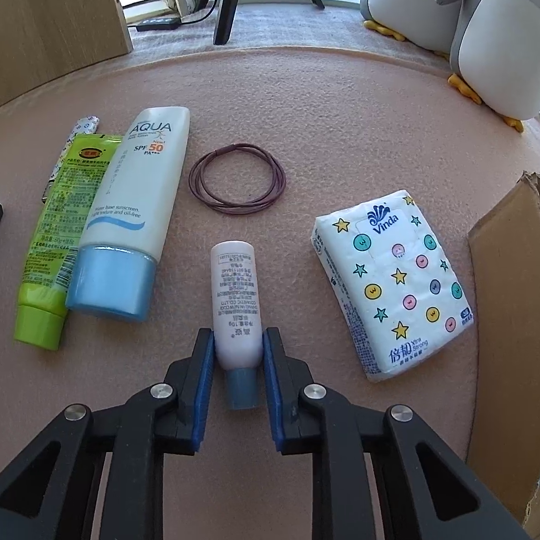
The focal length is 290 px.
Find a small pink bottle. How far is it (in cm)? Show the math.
Pixel: (236, 294)
Opposite edges: (212, 327), (261, 322)
Size in pixels = √((261 - 212)² + (327 - 322)²) = 49 px
True size ≈ 2.1 cm
Depth = focal length × true size / size in pixels = 290 × 2.1 / 49 = 12.4 cm
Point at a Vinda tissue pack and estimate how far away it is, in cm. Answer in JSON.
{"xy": [394, 285], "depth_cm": 10.2}
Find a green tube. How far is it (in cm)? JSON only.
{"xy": [65, 229], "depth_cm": 14.8}
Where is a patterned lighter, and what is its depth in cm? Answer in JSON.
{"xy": [83, 125], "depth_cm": 18.7}
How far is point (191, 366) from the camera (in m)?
0.093
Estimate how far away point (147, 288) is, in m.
0.124
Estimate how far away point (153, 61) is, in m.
0.230
